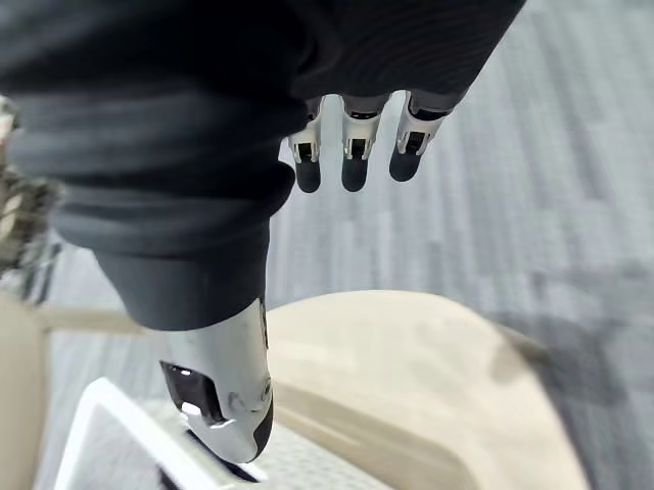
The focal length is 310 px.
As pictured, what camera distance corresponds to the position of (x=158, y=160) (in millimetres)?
46

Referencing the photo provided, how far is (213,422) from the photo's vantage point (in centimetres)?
7.3

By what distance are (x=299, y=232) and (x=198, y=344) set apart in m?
0.846

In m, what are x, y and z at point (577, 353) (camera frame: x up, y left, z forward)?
(-0.149, -0.401, 0.473)

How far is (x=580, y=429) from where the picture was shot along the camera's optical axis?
0.445 metres

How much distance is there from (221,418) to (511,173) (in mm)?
702

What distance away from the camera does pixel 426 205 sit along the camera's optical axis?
2.288ft

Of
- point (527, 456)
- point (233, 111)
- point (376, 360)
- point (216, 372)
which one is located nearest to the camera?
point (233, 111)

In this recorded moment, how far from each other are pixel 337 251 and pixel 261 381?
2.410 ft

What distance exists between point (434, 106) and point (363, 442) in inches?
7.21

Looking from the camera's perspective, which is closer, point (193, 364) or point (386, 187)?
point (193, 364)

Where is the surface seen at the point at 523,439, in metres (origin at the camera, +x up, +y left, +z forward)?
(-0.077, -0.087, 0.130)

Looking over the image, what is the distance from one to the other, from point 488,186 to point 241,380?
0.689 metres

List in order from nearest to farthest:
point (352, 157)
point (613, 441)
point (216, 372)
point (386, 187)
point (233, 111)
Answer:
point (233, 111), point (216, 372), point (352, 157), point (613, 441), point (386, 187)

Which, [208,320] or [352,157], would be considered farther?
[352,157]

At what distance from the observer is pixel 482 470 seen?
0.138m

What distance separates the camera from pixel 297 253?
888 mm

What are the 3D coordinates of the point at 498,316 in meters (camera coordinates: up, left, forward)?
(-0.107, -0.322, 0.554)

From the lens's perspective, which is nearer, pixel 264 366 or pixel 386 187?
pixel 264 366

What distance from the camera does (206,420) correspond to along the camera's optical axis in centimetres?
7.3

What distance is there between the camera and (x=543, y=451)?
123 millimetres

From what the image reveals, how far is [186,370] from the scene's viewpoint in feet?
0.213

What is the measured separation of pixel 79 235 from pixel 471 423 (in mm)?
171
